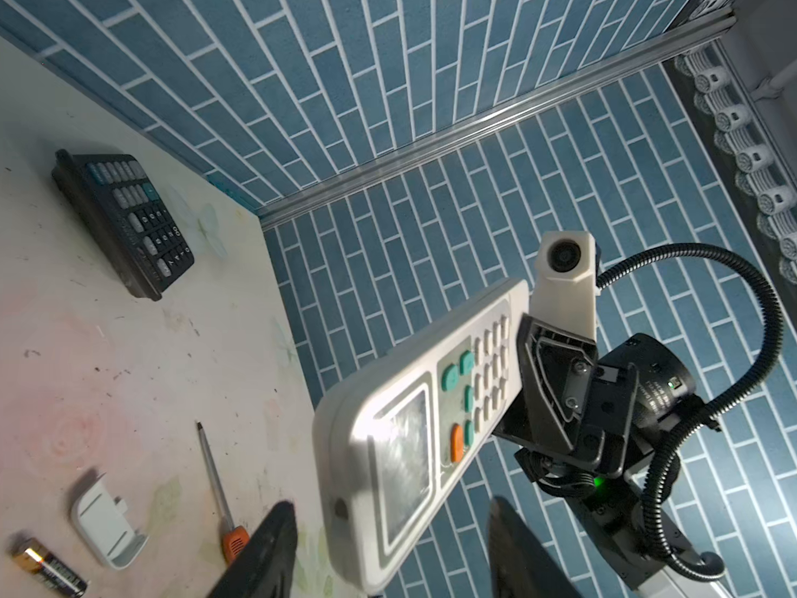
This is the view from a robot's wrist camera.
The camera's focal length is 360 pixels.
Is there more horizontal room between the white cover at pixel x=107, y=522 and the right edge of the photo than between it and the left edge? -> yes
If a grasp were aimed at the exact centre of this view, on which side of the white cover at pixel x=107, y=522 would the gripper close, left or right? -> right
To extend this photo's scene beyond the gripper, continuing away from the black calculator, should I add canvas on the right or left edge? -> right
